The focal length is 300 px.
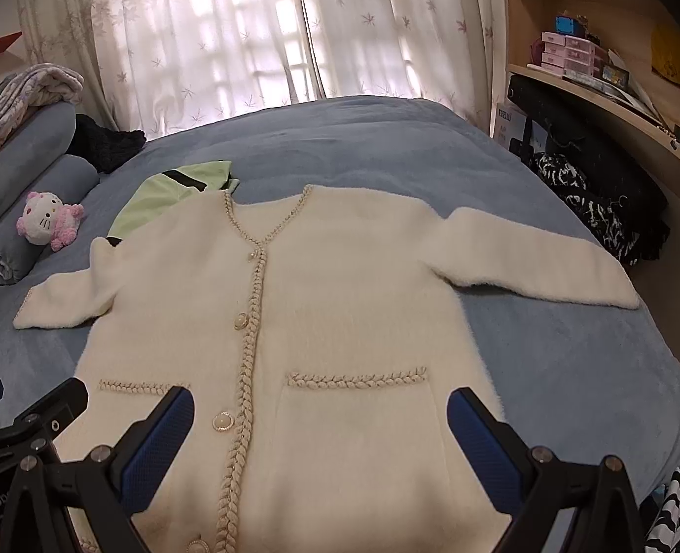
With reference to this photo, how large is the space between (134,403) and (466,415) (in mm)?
343

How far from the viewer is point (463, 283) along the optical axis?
37.2cm

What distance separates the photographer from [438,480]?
201 millimetres

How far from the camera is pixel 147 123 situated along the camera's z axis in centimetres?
114.8

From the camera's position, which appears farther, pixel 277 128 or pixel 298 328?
pixel 277 128

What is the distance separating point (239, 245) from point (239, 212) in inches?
4.58

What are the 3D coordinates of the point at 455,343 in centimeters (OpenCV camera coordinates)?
(13.0, 7.2, 31.1)

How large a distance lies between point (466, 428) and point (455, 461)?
6.71 inches

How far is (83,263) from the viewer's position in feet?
1.70

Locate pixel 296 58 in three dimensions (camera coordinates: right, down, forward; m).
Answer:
(-0.178, -0.997, 1.097)

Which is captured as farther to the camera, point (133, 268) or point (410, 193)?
point (410, 193)

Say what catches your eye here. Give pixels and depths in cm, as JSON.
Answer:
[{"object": "cream fuzzy cardigan", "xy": [344, 317], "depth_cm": 35.2}]

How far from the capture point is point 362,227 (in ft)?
1.58

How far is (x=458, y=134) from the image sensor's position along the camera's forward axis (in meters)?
0.81

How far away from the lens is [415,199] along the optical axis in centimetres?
52.1

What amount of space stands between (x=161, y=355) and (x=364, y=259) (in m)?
0.30

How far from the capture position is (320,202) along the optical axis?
544 millimetres
